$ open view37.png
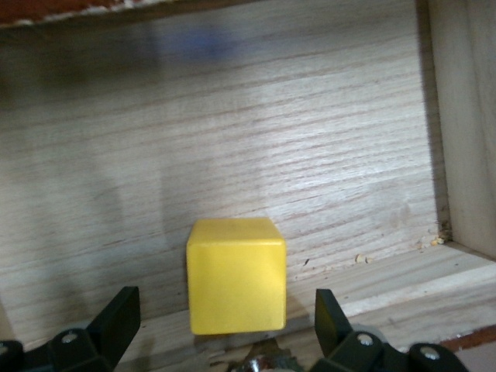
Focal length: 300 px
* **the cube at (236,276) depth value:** 5.7 in.
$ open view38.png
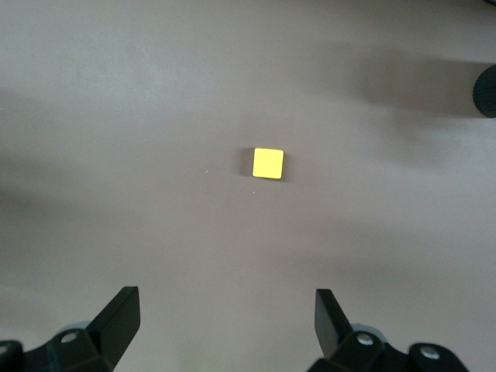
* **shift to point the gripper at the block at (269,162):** Right: 1.9 in; up: 2.4 in.
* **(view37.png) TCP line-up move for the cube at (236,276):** Right: 0.2 in; up: 0.7 in.
